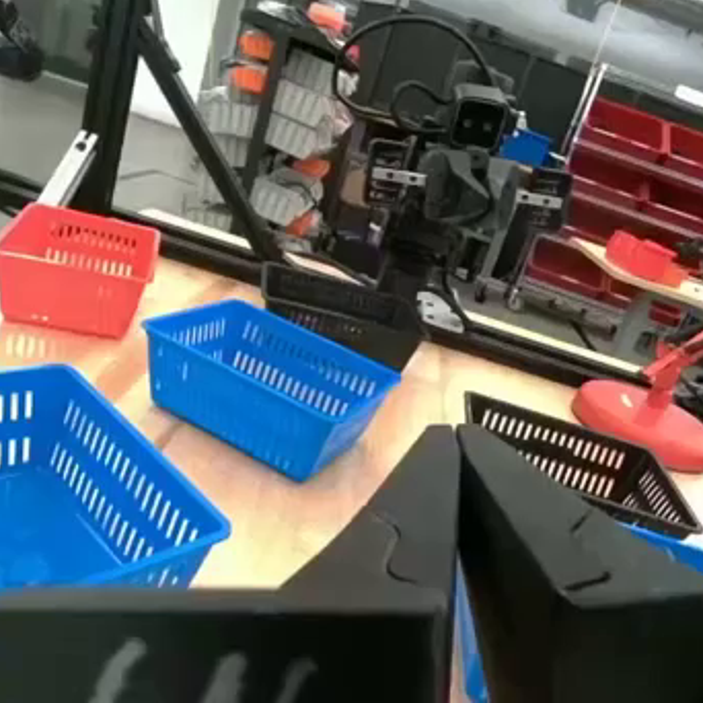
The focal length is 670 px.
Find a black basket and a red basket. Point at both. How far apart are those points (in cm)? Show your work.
Black basket: pixel (381, 336), depth ~ 59.4 cm
Red basket: pixel (66, 272), depth ~ 48.0 cm
Gap in the image plane ~ 23.0 cm
Depth gap = 59.4 - 48.0 = 11.4 cm
Distance = sqrt(gap in the image plane**2 + depth gap**2) = sqrt(23.0**2 + 11.4**2) = 25.7 cm
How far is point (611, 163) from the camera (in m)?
3.716
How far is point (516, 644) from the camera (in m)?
0.071
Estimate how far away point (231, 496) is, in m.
0.386
